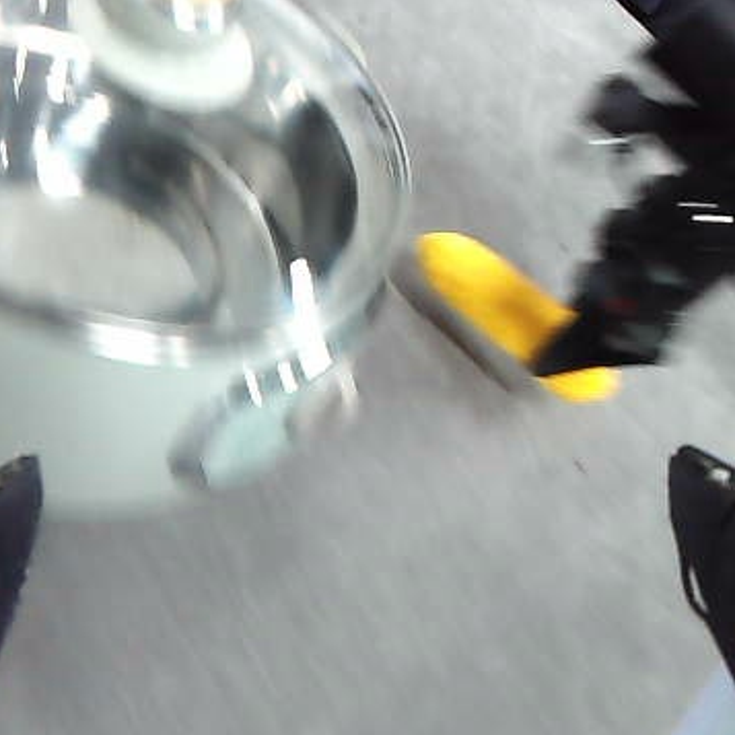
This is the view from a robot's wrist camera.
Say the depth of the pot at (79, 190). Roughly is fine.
roughly 49 centimetres
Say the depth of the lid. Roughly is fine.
roughly 46 centimetres
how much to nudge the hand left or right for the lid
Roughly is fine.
14 centimetres to the left
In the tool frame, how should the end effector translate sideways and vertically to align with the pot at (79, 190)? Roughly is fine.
15 centimetres to the left; 5 centimetres down
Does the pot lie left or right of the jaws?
left
